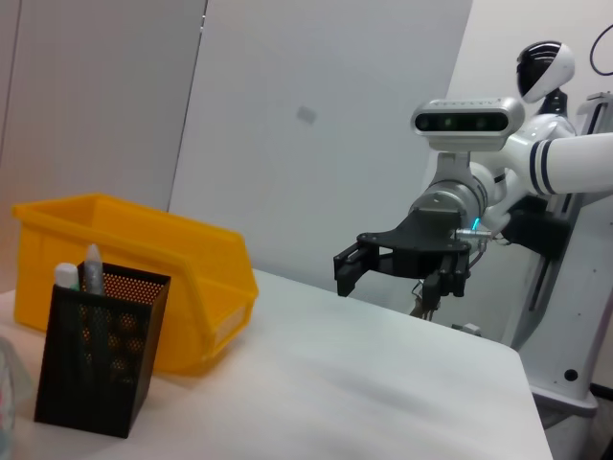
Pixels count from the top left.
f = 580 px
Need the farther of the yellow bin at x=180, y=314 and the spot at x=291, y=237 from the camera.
The spot at x=291, y=237.
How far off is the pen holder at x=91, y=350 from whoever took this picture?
Roughly 0.427 meters.
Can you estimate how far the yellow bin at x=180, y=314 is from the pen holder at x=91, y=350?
Roughly 0.111 meters.
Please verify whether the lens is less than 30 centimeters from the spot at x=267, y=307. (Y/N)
N.
